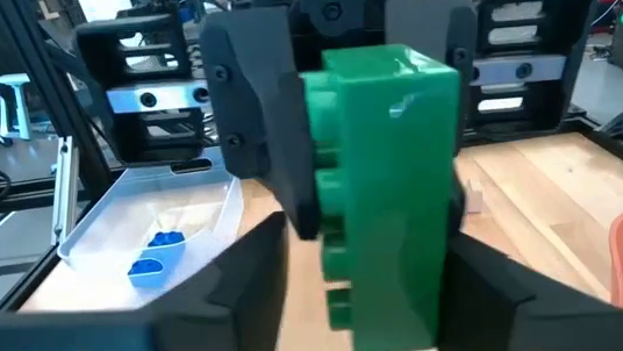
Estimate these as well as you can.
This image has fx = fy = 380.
The point at column 486, row 292 lies at roughly 6.5 cm from the camera.
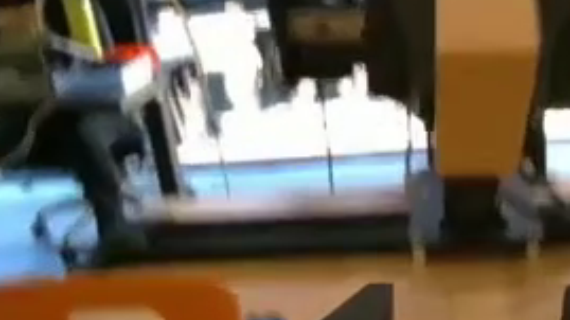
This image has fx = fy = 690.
The point at column 560, row 191 lies at roughly 66.5 cm from the camera.
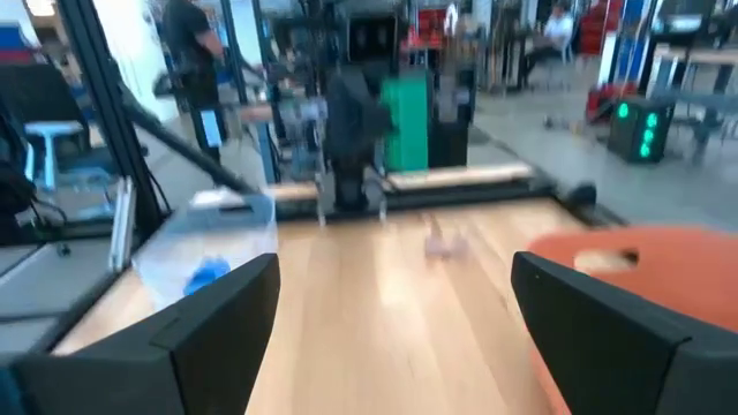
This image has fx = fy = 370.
The point at column 45, row 159 lies at roughly 204.2 cm from the camera.
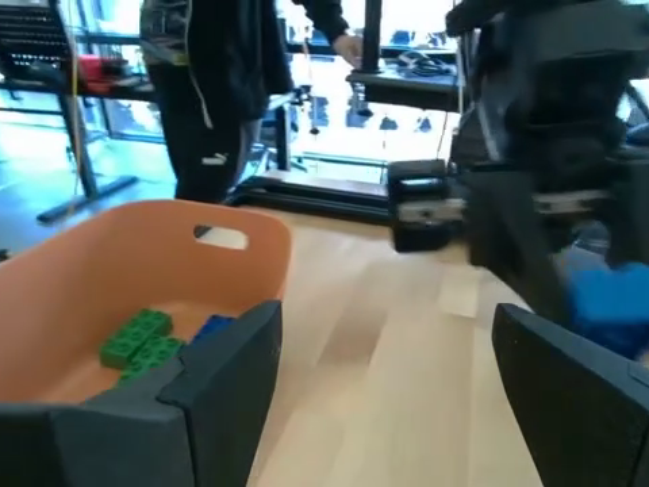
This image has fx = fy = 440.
The point at column 436, row 286 lies at roughly 51.2 cm from the camera.
